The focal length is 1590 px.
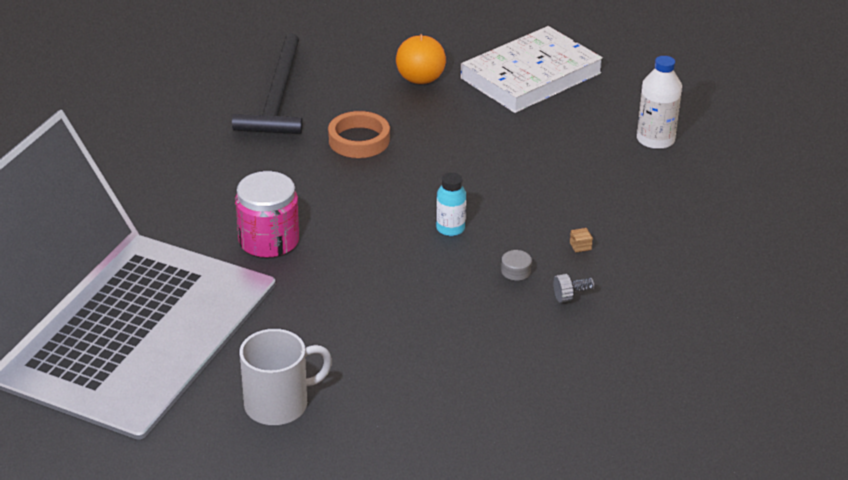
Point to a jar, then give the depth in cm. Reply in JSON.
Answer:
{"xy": [267, 214], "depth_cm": 224.8}

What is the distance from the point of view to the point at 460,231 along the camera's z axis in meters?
2.348

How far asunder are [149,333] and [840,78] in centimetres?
128.1

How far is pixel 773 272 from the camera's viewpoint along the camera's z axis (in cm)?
228.5

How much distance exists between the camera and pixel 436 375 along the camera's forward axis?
2104mm

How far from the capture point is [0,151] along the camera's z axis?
2505 mm

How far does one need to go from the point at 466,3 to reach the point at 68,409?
120.5cm

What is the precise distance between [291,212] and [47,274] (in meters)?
0.350

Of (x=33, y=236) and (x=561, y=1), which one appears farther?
(x=561, y=1)

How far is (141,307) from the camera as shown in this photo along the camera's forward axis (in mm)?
2189

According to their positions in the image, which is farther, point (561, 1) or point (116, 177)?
point (561, 1)

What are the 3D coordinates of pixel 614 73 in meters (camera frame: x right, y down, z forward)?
(0.325, -0.284, 2.709)

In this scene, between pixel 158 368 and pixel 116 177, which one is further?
pixel 116 177

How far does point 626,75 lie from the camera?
2.705 meters

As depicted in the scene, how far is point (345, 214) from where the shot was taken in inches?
93.84

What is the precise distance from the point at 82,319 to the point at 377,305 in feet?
1.328

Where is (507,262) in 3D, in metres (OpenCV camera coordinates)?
(0.119, 0.032, 2.257)

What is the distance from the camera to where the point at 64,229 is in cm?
220.9
